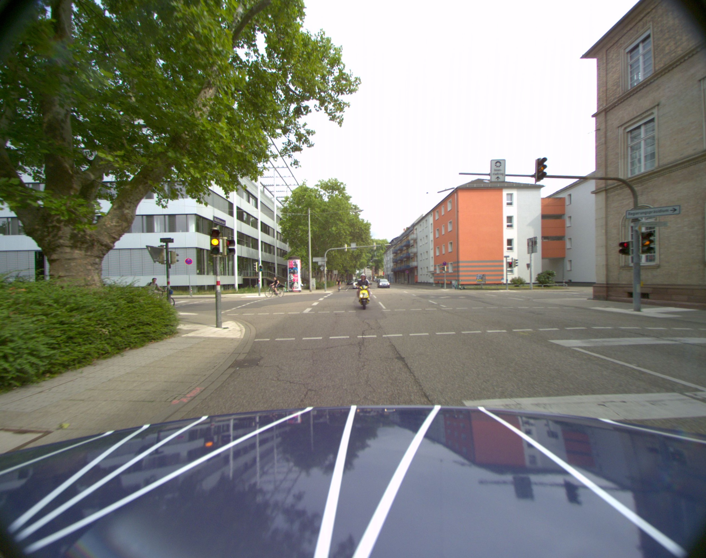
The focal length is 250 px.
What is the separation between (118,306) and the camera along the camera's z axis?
17.0 ft

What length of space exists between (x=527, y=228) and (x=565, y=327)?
28234mm

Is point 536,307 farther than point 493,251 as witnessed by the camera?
No

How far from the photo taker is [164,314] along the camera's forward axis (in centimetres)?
624

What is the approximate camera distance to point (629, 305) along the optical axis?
1176cm

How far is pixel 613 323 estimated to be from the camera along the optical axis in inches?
311

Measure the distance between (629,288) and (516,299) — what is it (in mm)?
4937

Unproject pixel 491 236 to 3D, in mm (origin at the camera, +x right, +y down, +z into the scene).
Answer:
(16610, -5437, 30022)

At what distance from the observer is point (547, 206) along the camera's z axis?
31.6 m

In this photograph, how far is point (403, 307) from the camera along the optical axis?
13.0m

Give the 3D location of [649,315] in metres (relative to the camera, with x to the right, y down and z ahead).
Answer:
(11.26, 1.28, 9.46)

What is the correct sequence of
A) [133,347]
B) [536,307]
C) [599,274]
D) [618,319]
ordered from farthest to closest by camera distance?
[599,274] → [536,307] → [618,319] → [133,347]

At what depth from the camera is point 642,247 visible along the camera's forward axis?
959 cm

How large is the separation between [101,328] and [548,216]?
43247mm

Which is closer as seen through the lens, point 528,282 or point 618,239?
point 618,239

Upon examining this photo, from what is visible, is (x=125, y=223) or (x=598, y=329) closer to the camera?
(x=125, y=223)

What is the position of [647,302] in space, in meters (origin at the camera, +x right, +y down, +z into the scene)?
(13.29, 0.95, 11.25)

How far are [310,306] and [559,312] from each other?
12.0 meters

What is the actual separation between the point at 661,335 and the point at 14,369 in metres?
12.8

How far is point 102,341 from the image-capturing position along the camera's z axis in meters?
4.65

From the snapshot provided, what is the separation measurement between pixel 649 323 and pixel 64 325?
585 inches

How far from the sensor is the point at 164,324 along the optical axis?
20.2 ft

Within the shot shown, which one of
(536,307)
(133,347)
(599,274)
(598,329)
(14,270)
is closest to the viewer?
(133,347)
